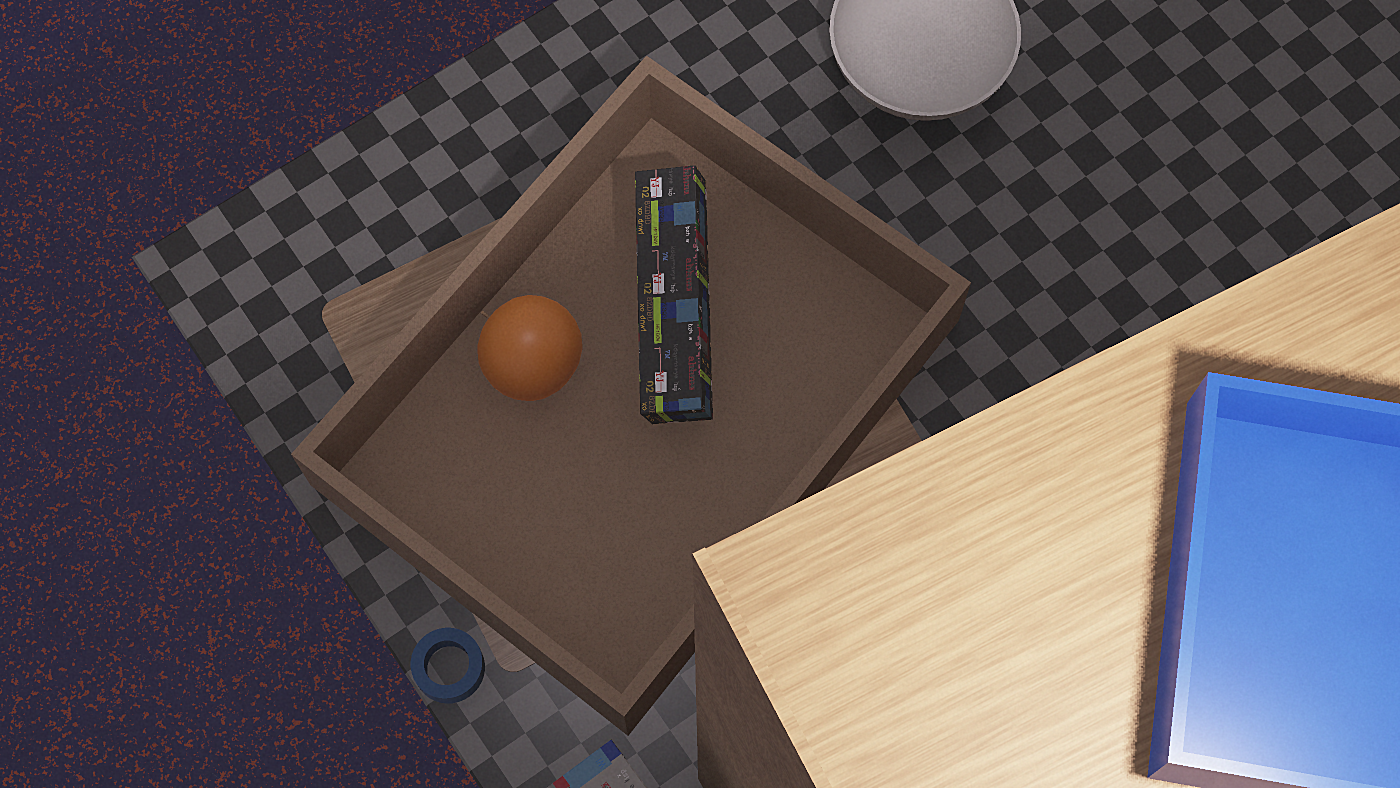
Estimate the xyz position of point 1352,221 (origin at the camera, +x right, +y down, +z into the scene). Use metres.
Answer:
(0.502, -0.133, 1.564)

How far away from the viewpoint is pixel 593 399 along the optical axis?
1.515 m

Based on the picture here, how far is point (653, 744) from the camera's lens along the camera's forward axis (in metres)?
1.432

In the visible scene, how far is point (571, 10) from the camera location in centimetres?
162.8

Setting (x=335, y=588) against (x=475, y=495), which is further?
(x=335, y=588)

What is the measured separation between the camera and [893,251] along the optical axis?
1486 mm

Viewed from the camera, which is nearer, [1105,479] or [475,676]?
[1105,479]

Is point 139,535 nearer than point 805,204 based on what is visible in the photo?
No

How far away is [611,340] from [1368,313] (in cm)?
73.7

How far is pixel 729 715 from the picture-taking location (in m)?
1.014

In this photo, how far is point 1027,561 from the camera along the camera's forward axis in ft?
2.788

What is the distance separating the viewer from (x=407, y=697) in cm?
219.4

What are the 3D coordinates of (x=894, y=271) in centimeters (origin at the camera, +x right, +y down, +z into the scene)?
(14.5, -9.1, 151.5)

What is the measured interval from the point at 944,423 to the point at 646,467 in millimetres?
224

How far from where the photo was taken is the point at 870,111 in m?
1.597

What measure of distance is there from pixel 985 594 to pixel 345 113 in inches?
67.96

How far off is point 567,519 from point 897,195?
1.185 ft
